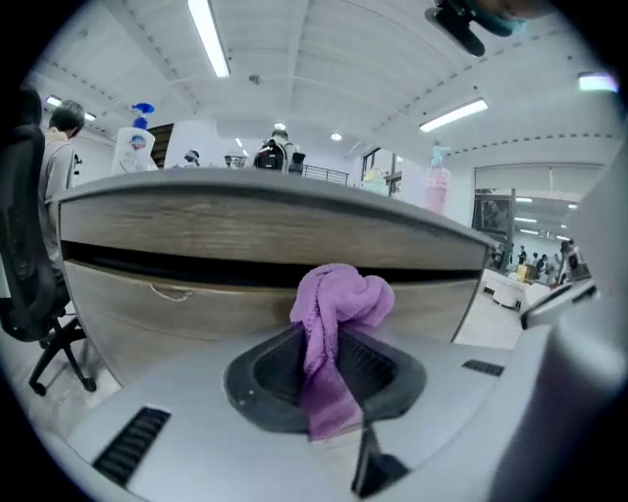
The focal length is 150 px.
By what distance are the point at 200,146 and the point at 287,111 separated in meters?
1.763

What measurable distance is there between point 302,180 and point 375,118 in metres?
3.382

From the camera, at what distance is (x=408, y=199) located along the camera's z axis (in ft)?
12.807

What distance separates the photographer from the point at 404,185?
403.0 cm

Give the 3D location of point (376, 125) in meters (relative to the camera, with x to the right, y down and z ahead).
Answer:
(1.228, -2.500, 2.370)

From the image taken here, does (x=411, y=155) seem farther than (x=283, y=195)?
Yes

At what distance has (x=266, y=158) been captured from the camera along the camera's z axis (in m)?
1.157

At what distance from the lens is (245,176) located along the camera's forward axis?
9.3cm

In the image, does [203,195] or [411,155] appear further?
[411,155]

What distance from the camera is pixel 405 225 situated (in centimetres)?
13.5

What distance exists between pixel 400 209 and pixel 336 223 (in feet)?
0.208

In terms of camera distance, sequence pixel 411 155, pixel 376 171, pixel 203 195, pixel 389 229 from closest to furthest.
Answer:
pixel 203 195
pixel 389 229
pixel 376 171
pixel 411 155

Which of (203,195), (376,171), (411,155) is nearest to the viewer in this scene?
(203,195)

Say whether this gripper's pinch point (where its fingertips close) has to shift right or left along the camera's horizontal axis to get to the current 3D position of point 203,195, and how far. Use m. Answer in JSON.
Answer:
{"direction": "left", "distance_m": 0.090}

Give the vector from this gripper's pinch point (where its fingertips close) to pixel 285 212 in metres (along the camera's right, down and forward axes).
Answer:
(-0.031, -0.081, -0.001)

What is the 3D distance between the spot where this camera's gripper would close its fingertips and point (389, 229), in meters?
0.098

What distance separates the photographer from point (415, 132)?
2235mm

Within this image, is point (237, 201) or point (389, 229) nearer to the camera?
point (237, 201)

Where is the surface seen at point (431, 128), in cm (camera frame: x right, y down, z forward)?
(184.8, -191.3, 161.7)

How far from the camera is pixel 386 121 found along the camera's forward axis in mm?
2173

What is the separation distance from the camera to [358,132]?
2576mm

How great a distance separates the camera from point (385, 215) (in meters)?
0.125

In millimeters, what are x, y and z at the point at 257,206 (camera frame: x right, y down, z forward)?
(-43, -31, 103)

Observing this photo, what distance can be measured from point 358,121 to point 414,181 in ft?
8.186
